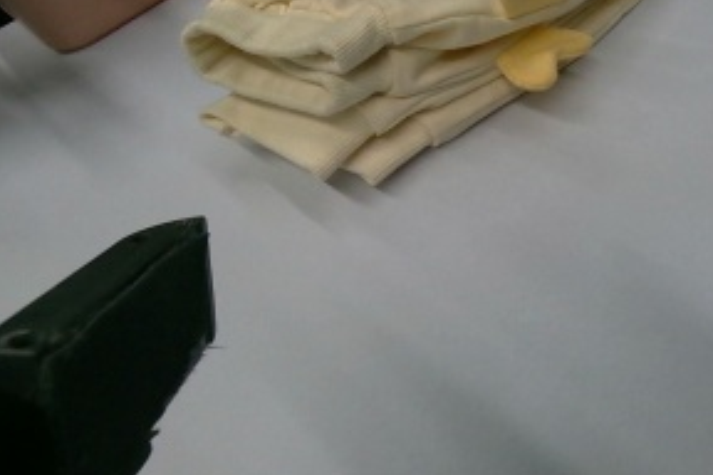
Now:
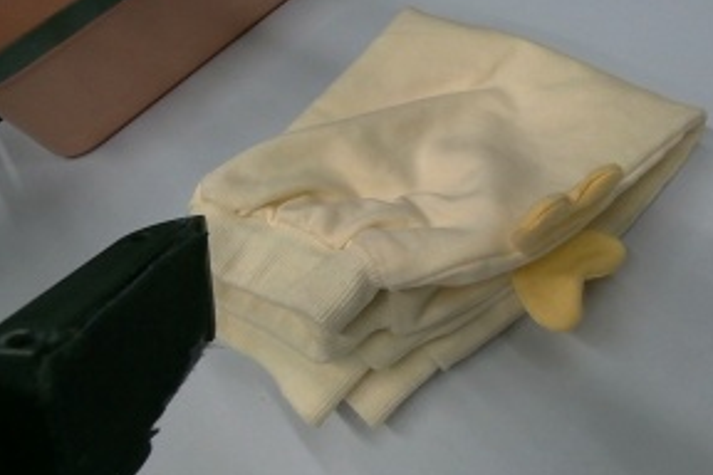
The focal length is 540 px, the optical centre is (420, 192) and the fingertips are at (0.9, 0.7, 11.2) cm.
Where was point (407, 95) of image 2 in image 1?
out of view
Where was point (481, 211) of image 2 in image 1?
out of view
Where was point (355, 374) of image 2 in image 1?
[357, 137]
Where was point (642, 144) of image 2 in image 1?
out of view
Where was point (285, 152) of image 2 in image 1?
out of view
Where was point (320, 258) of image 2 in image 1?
[331, 23]
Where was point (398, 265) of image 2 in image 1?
[402, 9]
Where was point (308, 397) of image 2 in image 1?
[315, 154]
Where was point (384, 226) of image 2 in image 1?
out of view
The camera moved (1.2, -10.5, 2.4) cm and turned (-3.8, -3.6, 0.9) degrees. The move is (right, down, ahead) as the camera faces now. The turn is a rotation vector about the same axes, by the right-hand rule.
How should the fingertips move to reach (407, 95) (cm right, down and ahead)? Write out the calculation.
In image 1: out of view, so can't triangulate
Depth ≈ 27.1 cm
Right of the camera = (x - centre x) × depth / focal length = (407 - 420) × 27.1 / 540 = -0.7 cm
Down from the camera = (y - centre y) × depth / focal length = (95 - 192) × 27.1 / 540 = -4.9 cm
Offset = (right, down, depth) - fingertips = (-0.7, -4.9, 27.1) - (0.9, 0.7, 11.2) = (-1.6, -5.6, 15.9) cm
Between the fingers? no
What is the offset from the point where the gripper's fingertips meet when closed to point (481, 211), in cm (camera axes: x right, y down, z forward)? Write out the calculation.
In image 1: out of view, so can't triangulate
Depth ≈ 18.9 cm
Right of the camera = (x - centre x) × depth / focal length = (481 - 420) × 18.9 / 540 = 2.1 cm
Down from the camera = (y - centre y) × depth / focal length = (211 - 192) × 18.9 / 540 = 0.7 cm
Offset = (right, down, depth) - fingertips = (2.1, 0.7, 18.9) - (0.9, 0.7, 11.2) = (1.2, 0.0, 7.7) cm
Between the fingers? no
